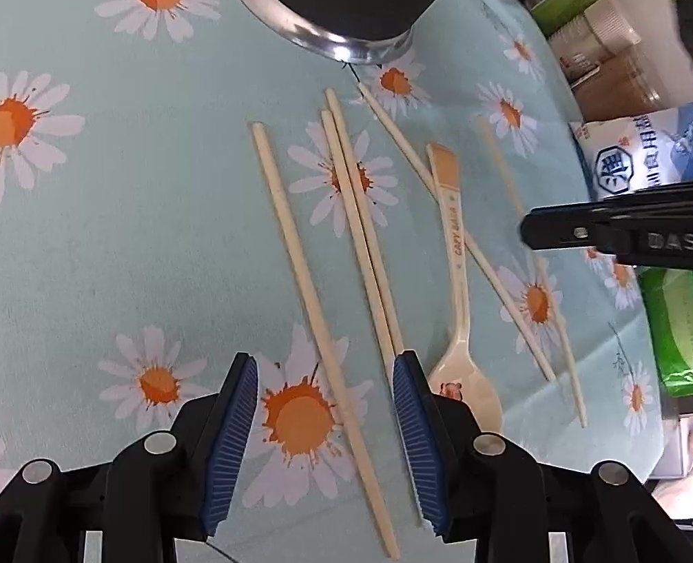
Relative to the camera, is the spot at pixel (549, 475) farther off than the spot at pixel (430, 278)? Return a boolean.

False

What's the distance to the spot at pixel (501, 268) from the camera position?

22 cm.

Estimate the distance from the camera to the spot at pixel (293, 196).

17 cm.

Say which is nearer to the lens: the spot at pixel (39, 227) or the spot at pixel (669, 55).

The spot at pixel (39, 227).

